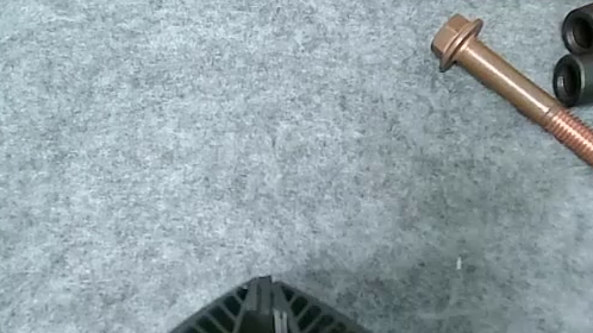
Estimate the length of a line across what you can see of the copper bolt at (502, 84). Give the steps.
Physical size ≈ 6.6 cm
Opposite edges: (441, 27), (585, 161)
Size in pixels = √((585 - 441)² + (161 - 27)²) = 197 px
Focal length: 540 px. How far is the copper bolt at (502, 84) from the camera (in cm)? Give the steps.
Distance from the camera = focal length · physical size / size in pixels = 540 · 6.6 / 197 = 18.1 cm
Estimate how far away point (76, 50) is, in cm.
19.8
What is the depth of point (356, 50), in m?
0.198
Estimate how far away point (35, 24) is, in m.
0.203
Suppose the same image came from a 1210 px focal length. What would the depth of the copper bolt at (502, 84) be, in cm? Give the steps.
Distance from the camera = focal length · physical size / size in pixels = 1210 · 6.6 / 197 = 40.5 cm
